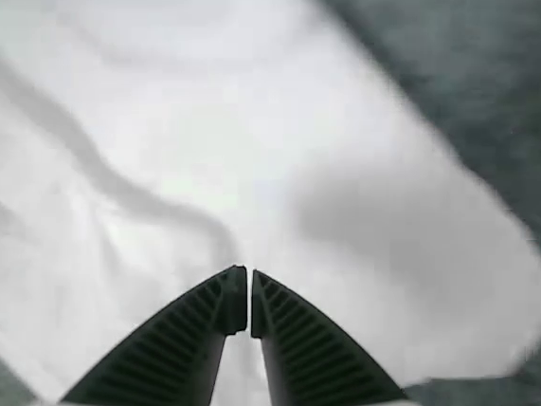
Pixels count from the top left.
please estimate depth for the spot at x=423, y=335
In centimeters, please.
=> 17.7 centimeters
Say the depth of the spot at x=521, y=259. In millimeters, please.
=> 163 millimeters
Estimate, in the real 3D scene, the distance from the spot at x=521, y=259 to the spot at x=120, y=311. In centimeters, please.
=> 16.0 centimeters
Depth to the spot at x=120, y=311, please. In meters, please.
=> 0.176 meters
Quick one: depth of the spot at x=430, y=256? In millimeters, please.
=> 163 millimeters
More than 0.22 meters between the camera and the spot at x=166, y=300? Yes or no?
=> no
